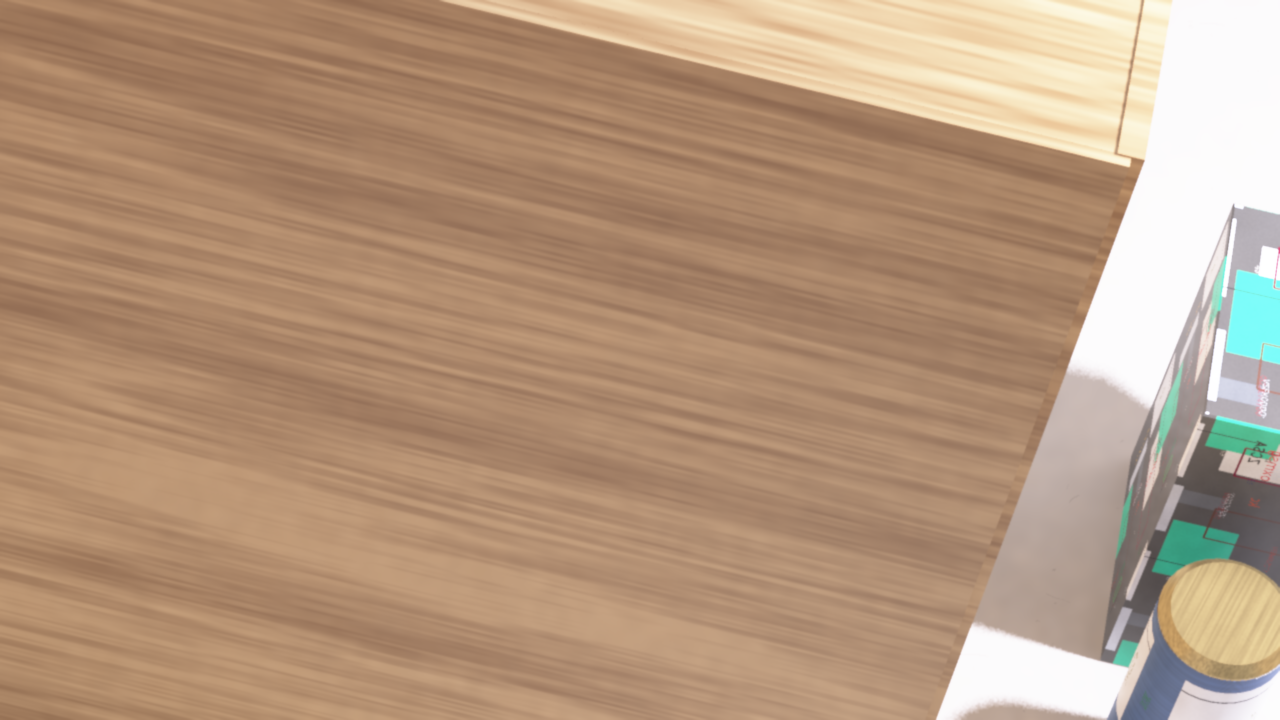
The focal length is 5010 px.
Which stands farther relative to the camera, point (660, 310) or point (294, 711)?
point (294, 711)

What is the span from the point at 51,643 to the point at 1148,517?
442 millimetres

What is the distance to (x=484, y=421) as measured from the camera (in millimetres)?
1649

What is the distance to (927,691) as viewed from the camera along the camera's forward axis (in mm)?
1731

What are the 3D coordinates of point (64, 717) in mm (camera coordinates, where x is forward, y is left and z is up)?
(1862, 214, -133)

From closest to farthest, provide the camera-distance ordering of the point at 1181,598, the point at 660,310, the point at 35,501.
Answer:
the point at 660,310, the point at 35,501, the point at 1181,598

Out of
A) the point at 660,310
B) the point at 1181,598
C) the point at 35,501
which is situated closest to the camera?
the point at 660,310

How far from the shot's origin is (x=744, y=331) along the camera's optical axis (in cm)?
157.9

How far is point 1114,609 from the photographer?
2014 mm

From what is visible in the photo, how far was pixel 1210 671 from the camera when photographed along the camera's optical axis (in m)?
1.873

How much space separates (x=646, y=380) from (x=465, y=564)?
142 mm

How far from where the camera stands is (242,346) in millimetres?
1641

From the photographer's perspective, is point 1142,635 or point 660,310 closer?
point 660,310

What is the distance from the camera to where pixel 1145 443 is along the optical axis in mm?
2039

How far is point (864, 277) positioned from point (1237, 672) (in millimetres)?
390

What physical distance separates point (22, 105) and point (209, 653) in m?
0.311

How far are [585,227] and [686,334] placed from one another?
0.058 metres

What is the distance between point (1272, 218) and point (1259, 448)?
99mm

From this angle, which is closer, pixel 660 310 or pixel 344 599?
pixel 660 310

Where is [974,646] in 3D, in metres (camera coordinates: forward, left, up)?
(2.020, -0.135, -0.115)

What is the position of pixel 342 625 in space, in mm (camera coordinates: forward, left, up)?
(1771, 105, -94)

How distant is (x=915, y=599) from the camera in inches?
66.35

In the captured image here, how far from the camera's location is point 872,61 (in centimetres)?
148.3
